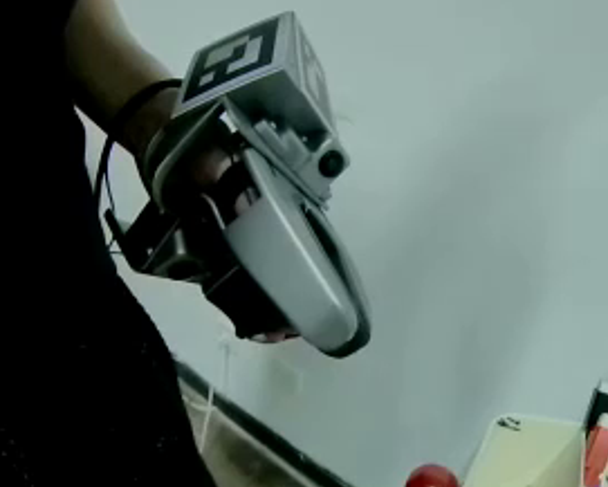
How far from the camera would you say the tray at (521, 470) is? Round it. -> I'd estimate 6in.
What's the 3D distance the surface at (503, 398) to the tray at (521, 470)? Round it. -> roughly 20in
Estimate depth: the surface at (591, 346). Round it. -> About 17in from the camera.
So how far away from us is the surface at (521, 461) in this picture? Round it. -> Its depth is about 6in.
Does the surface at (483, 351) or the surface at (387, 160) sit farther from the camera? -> The more distant is the surface at (387, 160).
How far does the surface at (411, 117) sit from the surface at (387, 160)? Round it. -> Estimated: 4in.
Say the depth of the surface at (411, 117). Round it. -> About 25in from the camera.
